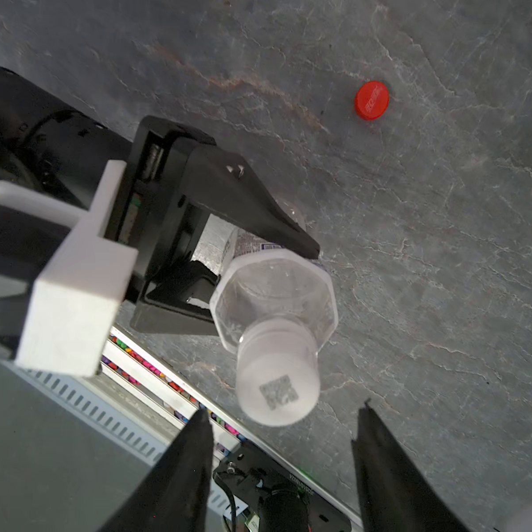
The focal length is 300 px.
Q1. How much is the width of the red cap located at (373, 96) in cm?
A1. Probably around 3.0 cm.

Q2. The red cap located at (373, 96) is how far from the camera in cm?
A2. Approximately 26.5 cm.

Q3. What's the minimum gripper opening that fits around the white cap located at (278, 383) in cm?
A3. Best guess: 2.8 cm.

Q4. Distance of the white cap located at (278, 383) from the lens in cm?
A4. Estimated at 10.2 cm.

